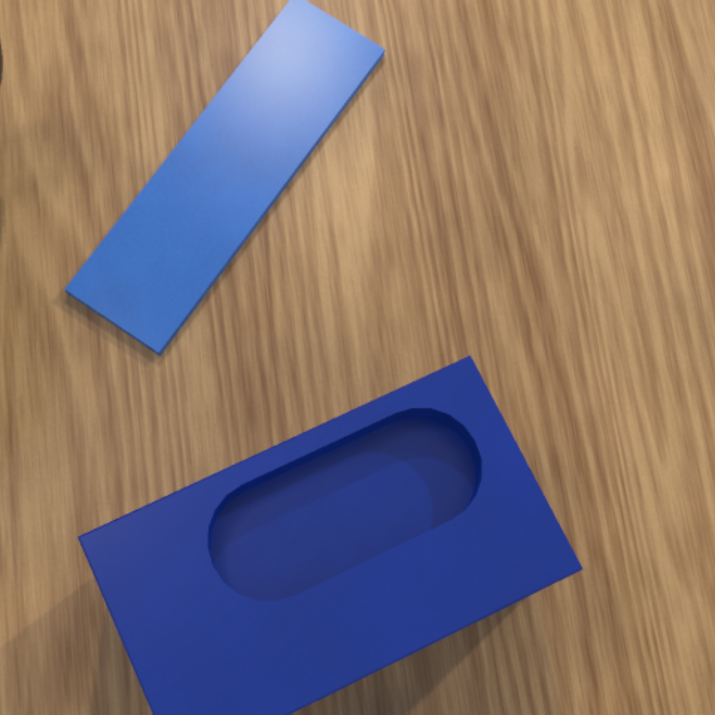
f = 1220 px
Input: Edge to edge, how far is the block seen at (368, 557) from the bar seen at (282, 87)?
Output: 4.9 centimeters
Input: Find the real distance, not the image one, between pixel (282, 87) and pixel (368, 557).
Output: 15.5 centimeters
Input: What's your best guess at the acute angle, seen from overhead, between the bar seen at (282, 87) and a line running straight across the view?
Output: 56°
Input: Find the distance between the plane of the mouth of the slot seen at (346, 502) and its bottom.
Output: 1.1 centimeters
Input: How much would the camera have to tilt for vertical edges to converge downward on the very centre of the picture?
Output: 16°
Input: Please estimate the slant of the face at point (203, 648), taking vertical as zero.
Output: 90°
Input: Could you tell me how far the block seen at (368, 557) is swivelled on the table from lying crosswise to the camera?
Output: 26°
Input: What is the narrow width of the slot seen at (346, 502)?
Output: 2.8 centimeters
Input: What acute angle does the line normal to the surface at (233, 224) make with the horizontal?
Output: 90°
